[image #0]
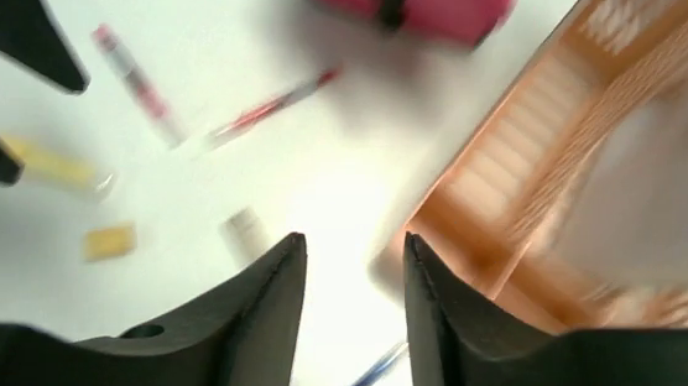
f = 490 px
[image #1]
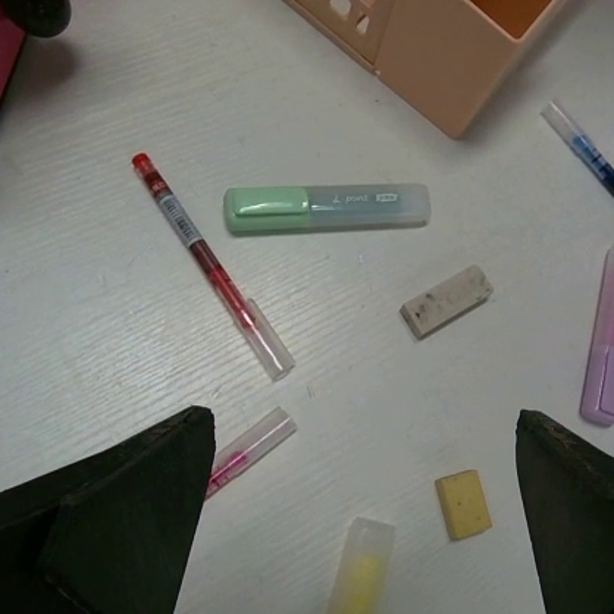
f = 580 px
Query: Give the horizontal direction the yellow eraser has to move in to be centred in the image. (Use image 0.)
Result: Right.
